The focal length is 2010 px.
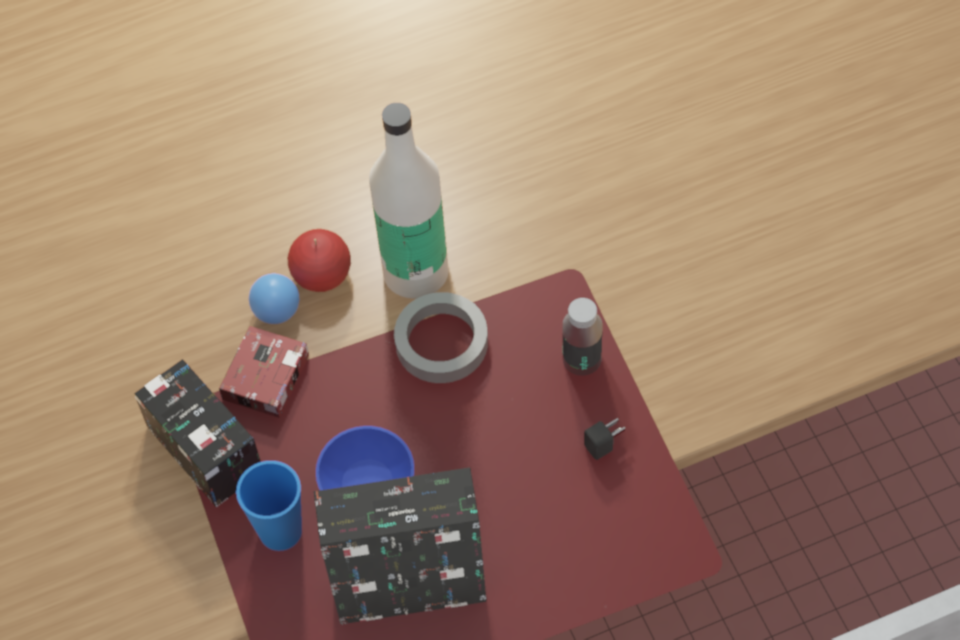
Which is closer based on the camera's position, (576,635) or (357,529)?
(357,529)

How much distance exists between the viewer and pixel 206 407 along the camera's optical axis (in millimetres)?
2136

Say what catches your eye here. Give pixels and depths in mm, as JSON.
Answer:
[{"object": "box", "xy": [402, 545], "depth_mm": 1945}, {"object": "ball", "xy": [273, 298], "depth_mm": 2233}]

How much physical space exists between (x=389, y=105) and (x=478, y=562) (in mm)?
473

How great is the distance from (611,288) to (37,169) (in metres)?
0.703

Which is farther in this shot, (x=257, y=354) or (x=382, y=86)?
(x=382, y=86)

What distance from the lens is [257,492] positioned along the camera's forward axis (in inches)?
82.90

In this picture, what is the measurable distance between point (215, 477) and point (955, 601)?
0.790 meters

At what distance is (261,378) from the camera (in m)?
2.211

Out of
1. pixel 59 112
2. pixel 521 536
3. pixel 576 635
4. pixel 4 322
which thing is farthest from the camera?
pixel 576 635

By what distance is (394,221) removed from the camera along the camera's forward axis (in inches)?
84.81

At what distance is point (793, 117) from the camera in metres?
2.396

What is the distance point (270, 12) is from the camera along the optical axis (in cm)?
250.8

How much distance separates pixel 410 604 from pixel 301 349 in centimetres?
32.9

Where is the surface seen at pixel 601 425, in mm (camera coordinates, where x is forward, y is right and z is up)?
(2153, 130, -113)

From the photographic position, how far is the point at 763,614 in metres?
2.802

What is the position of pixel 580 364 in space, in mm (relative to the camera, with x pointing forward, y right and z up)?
(2207, 110, -49)

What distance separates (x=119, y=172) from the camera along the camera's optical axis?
7.850 ft
